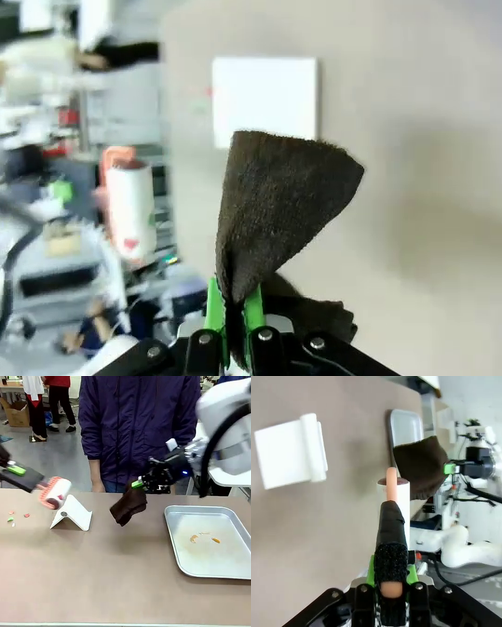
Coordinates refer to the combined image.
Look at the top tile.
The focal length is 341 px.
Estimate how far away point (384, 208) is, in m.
0.320
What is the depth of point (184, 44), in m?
0.628
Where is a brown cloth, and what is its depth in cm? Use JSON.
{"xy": [282, 201], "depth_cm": 12.0}
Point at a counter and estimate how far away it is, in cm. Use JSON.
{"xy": [427, 154], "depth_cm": 26.7}
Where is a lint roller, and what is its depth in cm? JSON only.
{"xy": [130, 213], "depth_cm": 34.4}
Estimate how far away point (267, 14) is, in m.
0.411
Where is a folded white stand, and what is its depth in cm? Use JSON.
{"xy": [266, 98], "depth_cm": 38.8}
